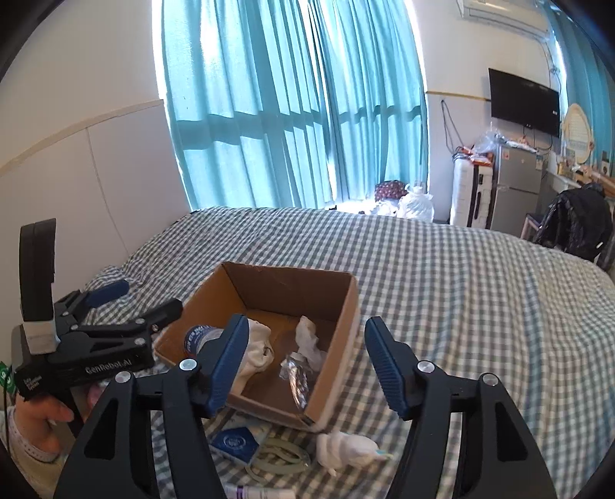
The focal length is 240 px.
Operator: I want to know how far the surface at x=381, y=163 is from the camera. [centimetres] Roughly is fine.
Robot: 204
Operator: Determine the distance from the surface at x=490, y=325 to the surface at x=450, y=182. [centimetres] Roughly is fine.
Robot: 189
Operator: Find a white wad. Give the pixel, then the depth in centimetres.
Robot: x=346, y=449, 18 centimetres
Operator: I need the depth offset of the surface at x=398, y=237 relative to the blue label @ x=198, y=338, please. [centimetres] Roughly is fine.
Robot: 21
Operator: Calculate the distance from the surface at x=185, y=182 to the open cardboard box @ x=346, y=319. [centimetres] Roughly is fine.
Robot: 90
